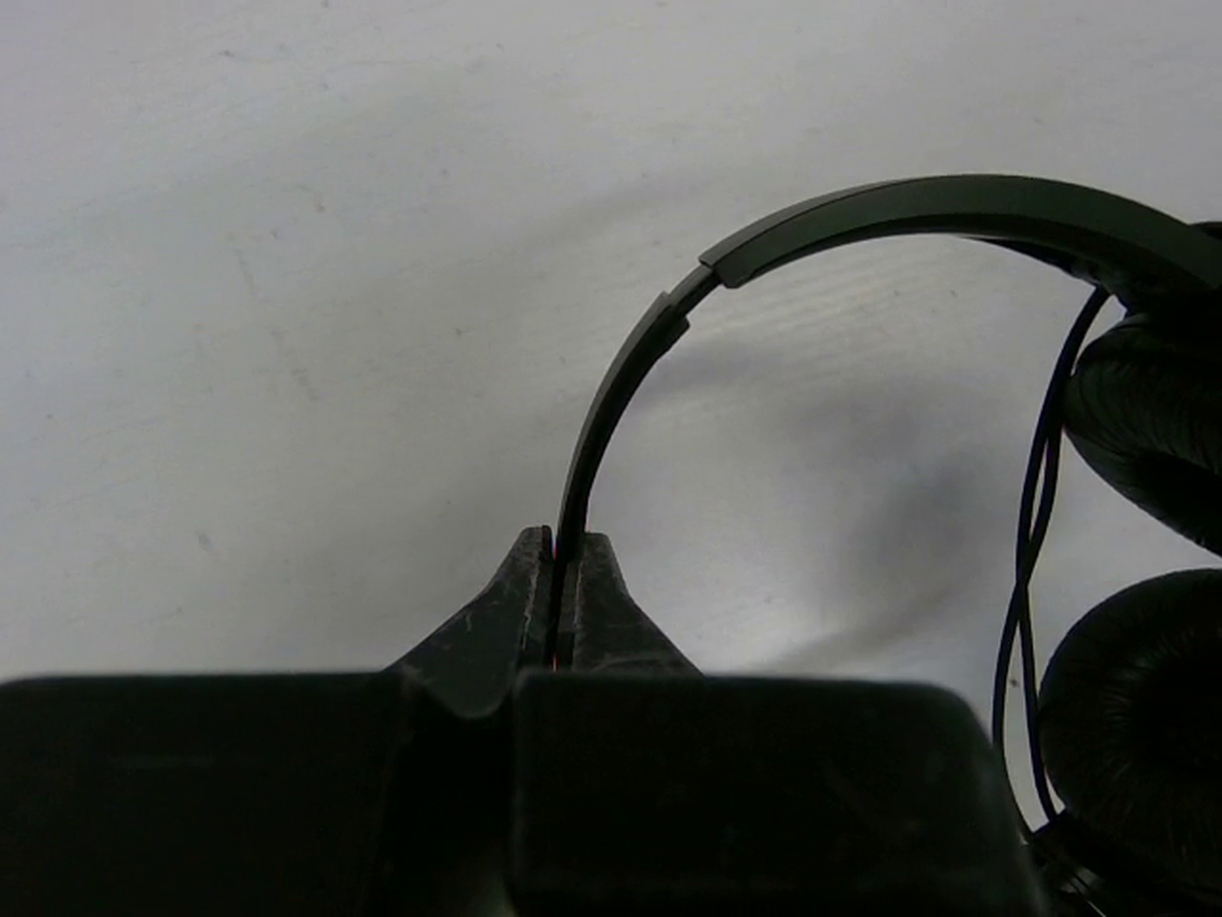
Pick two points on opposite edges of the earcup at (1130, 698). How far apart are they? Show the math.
Real size ≈ 5.9 cm
Opposite edges: (1130, 587), (1130, 862)
Apparent size = 862 − 587 = 275 px
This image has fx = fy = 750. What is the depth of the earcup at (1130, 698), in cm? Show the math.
Depth = focal length × real size ÷ apparent size = 750 × 5.9 ÷ 275 = 16.1 cm
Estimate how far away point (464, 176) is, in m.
0.25
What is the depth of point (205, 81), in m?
0.25
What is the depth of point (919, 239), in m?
0.24
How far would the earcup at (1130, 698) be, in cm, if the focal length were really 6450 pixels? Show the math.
Depth = focal length × real size ÷ apparent size = 6450 × 5.9 ÷ 275 = 138.4 cm
